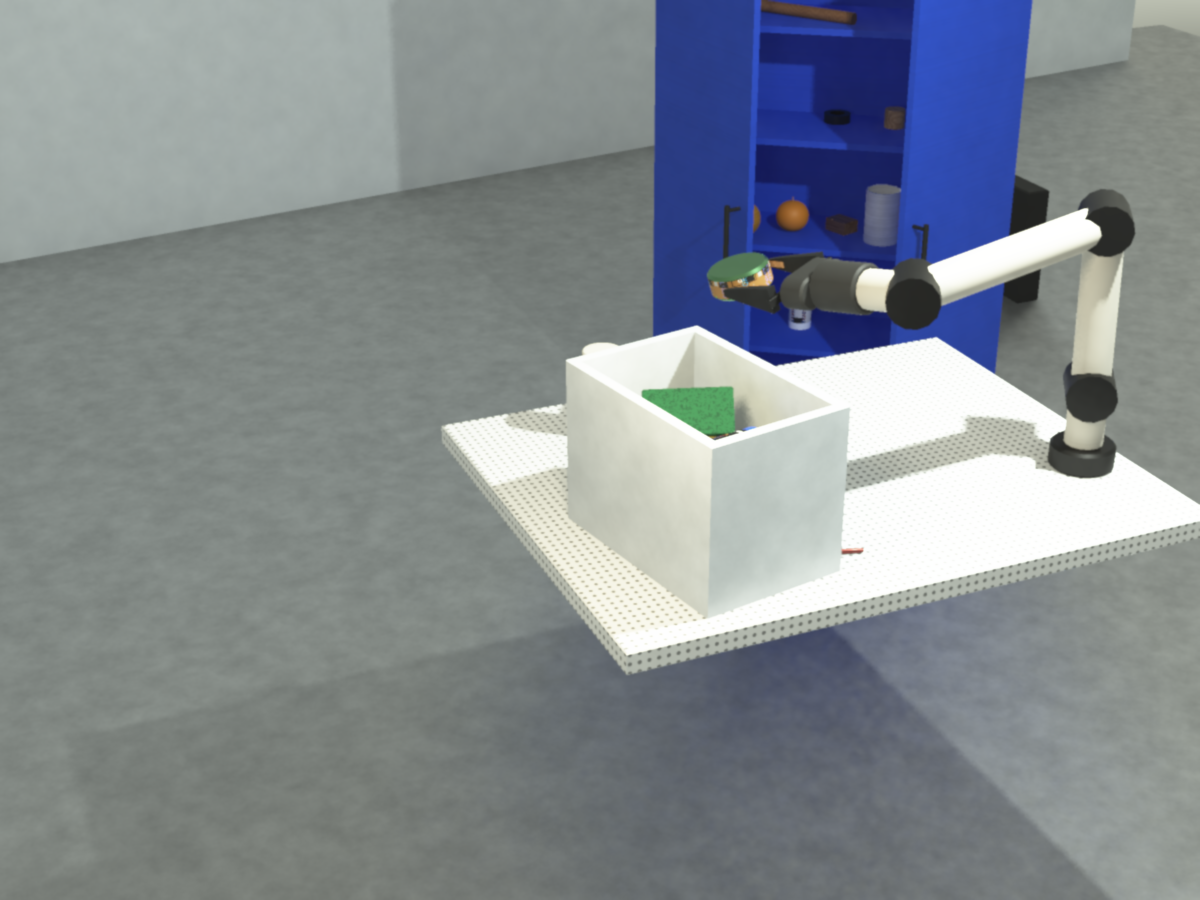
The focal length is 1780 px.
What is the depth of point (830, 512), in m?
2.106
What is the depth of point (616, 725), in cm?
304.7
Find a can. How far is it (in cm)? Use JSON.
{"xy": [739, 273], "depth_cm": 235.4}
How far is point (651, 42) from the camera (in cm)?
603.5
